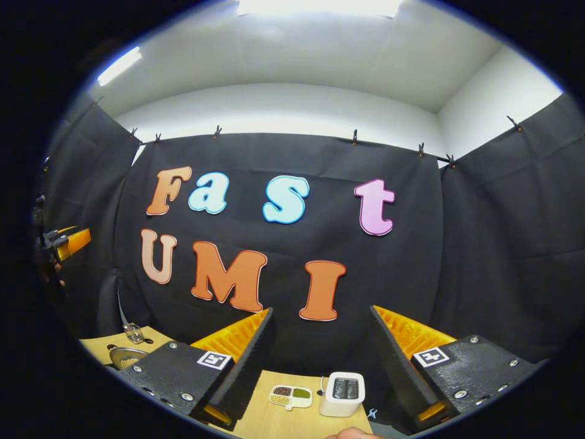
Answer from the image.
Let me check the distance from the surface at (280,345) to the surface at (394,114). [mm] approx. 1920 mm
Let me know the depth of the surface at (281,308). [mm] approx. 658 mm
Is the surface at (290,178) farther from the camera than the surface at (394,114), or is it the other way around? the surface at (394,114)
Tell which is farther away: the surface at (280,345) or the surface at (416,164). the surface at (416,164)
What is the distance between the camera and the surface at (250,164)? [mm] approx. 804 mm
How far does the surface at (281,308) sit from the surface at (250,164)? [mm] approx. 652 mm
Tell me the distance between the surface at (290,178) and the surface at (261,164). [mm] approx. 149 mm
